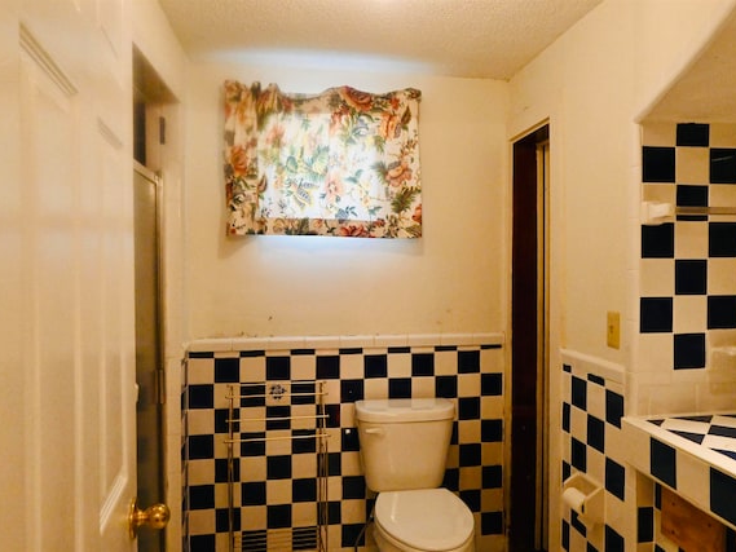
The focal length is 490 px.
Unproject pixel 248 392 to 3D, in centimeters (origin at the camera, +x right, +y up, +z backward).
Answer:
(-51, -50, -213)

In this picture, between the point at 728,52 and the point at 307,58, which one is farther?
the point at 307,58

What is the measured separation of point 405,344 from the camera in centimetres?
222

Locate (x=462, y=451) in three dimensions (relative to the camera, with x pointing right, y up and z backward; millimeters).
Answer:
(440, -818, -2269)

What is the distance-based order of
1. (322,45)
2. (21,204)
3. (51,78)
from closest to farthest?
(21,204), (51,78), (322,45)

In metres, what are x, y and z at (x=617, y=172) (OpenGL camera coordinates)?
(0.78, 0.32, -1.50)

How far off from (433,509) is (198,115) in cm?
188

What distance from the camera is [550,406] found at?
6.30ft

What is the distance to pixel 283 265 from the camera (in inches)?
85.6

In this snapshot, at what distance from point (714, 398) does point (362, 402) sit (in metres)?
1.28

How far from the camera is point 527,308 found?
2.25 metres

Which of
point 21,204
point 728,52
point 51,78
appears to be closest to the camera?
point 21,204

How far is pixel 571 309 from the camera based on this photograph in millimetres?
1786

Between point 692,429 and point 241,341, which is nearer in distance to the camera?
point 692,429

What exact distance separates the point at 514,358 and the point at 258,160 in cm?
145

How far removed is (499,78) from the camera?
228cm

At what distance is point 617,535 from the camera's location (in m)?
1.48

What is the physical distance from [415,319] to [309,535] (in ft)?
3.48

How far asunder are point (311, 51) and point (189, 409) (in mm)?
1585

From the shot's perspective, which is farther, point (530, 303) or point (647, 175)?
point (530, 303)

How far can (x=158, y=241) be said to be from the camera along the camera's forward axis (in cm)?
194

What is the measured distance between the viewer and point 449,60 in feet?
6.86

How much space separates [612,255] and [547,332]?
0.82 m
